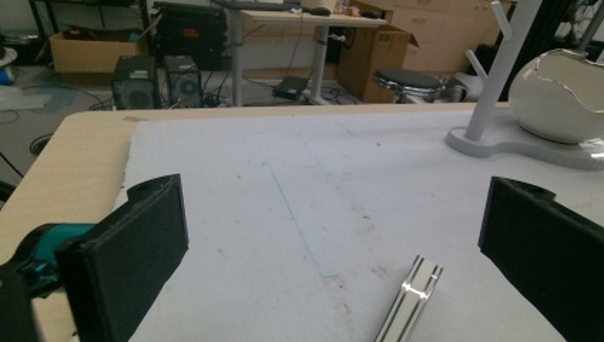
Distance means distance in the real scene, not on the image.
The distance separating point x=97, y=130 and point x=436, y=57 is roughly 313.8 centimetres.
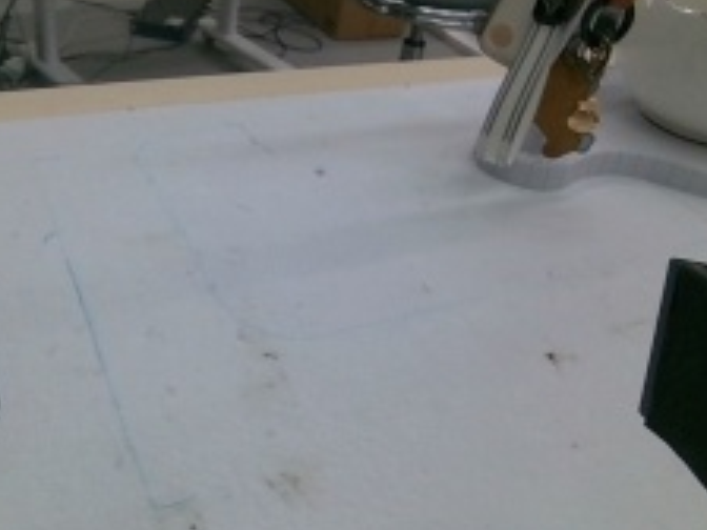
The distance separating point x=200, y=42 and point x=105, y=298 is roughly 205.7 centimetres.
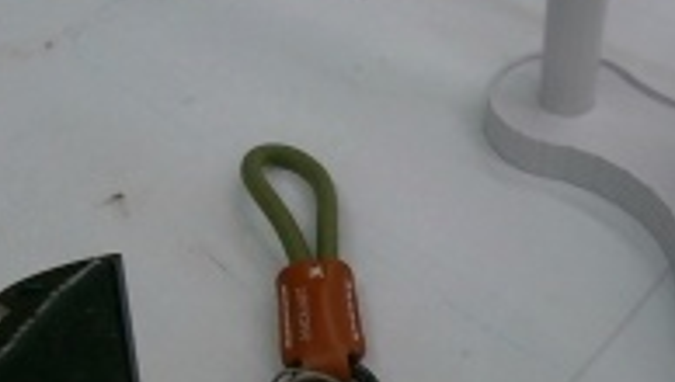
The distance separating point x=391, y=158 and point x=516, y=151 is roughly 4.6 centimetres.
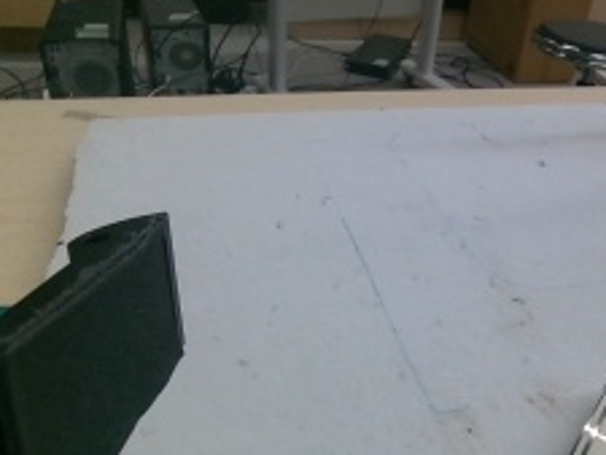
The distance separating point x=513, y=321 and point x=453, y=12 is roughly 266.0 centimetres.
